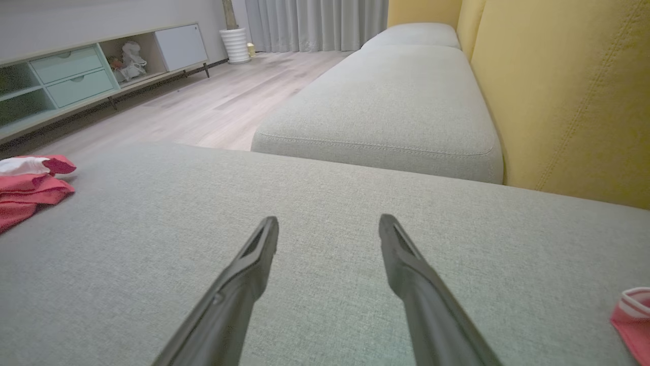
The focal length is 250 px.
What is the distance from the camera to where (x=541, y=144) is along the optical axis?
0.395 meters

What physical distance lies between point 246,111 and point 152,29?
4.095ft

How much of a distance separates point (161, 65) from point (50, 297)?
265.6 centimetres

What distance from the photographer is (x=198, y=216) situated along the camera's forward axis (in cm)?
28.8

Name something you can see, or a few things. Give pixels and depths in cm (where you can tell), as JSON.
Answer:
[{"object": "garment", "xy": [30, 186]}, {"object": "yellow backrest", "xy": [573, 96], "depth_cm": 33.0}]

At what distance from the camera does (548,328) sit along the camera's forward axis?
0.168 m

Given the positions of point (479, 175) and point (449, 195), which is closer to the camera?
point (449, 195)

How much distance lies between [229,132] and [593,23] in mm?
1482

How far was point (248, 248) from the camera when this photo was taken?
90mm

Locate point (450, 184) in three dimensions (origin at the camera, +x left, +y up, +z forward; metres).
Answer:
(-0.166, 0.025, 0.329)

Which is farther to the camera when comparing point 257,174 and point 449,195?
point 257,174

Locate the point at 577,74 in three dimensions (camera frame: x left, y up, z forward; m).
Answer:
(-0.343, 0.175, 0.321)

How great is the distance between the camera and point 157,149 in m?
0.488

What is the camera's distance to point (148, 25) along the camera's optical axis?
228.1cm

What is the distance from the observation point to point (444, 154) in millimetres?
466

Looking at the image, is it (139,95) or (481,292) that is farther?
(139,95)

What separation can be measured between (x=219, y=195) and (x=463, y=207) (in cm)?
29.4

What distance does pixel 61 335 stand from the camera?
0.192 metres
